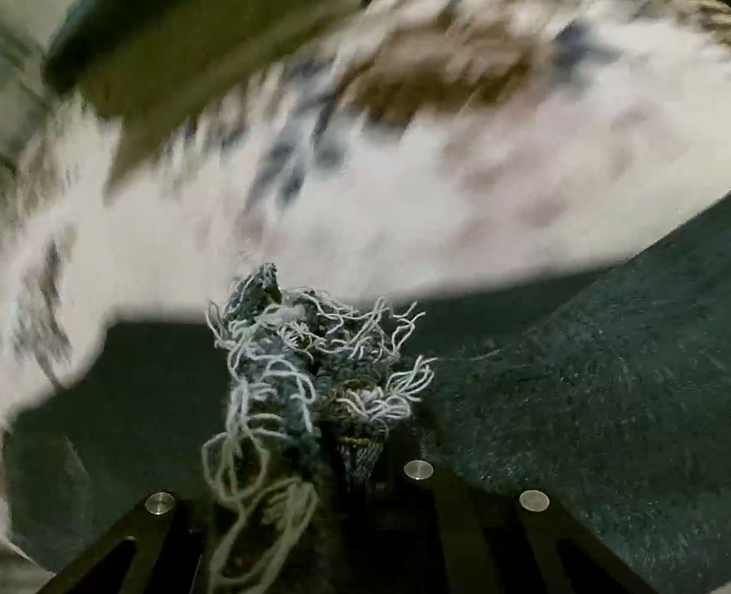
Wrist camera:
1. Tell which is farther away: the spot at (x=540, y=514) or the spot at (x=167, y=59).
It would be the spot at (x=167, y=59).
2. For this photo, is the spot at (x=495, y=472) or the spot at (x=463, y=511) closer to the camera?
The spot at (x=463, y=511) is closer to the camera.
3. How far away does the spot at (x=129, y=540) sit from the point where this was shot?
Roughly 5 centimetres from the viewpoint.
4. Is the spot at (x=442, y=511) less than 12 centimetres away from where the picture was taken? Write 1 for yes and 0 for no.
1
